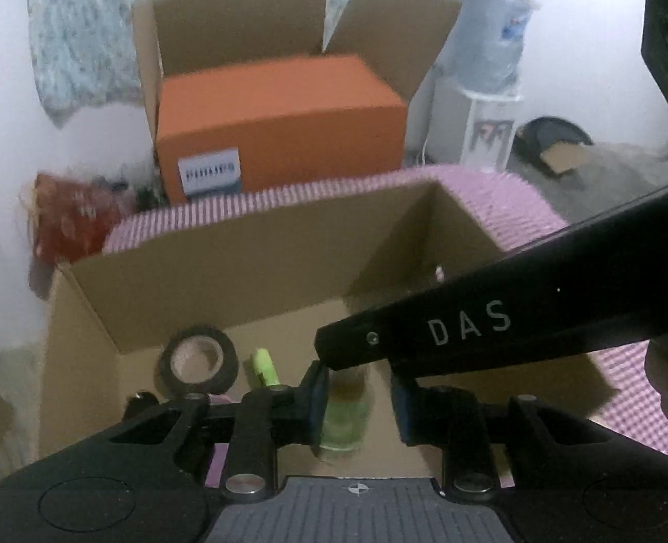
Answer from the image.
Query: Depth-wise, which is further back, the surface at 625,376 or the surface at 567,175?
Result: the surface at 567,175
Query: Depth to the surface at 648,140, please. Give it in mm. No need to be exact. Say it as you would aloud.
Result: one thousand nine hundred ninety-six millimetres
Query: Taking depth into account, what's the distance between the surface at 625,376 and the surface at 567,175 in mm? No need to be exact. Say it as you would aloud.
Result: one thousand six hundred twenty-two millimetres
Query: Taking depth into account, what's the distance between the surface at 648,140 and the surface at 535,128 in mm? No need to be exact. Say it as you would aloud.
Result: one thousand three hundred seventy-eight millimetres
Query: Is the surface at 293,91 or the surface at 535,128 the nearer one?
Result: the surface at 293,91
